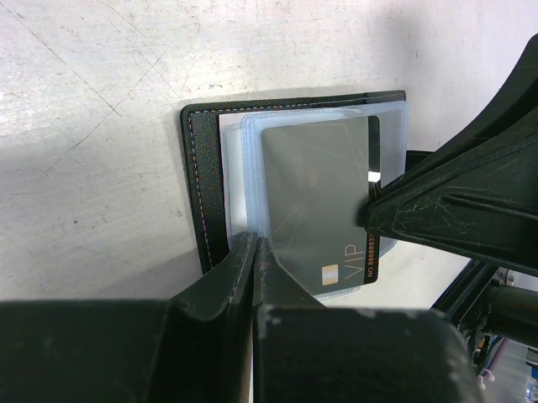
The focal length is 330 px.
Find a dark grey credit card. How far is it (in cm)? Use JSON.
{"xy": [320, 164], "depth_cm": 14.5}
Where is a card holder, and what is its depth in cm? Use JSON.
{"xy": [198, 117], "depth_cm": 12.9}
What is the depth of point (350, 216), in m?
0.16
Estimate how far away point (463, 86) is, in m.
0.31
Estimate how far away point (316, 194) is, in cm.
14.8
